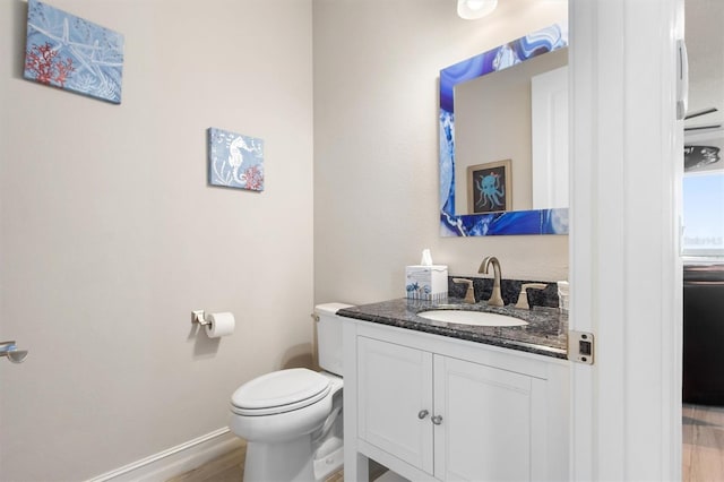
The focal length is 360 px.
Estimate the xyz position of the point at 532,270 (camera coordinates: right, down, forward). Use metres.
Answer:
(0.68, 0.12, 1.45)

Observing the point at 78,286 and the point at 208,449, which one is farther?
the point at 208,449

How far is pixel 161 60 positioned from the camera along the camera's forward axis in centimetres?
166

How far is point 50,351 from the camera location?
1.37 meters

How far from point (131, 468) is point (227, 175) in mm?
1382

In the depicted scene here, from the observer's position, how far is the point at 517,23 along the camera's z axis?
1.48 metres

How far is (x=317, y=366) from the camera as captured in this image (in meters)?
2.29

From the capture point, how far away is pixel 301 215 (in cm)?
227

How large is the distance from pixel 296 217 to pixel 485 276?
3.91 ft

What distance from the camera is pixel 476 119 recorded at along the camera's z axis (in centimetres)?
162

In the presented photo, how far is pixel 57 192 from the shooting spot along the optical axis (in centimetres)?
139

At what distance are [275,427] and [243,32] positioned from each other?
1962 millimetres

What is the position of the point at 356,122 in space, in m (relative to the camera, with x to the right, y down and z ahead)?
(-0.03, -0.68, 2.08)

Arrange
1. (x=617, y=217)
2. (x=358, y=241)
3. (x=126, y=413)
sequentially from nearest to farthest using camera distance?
(x=617, y=217) < (x=126, y=413) < (x=358, y=241)

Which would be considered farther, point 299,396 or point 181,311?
point 181,311

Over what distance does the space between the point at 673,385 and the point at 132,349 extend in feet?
5.92

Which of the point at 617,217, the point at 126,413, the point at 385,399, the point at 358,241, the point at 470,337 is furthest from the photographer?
the point at 358,241

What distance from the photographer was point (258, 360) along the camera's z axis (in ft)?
6.58

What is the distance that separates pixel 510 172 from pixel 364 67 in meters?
1.06

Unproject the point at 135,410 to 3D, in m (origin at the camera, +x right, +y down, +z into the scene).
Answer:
(-0.99, 0.74, 1.57)

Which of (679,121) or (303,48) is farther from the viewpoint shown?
(303,48)

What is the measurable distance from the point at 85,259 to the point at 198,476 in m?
1.10

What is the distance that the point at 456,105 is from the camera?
1672mm
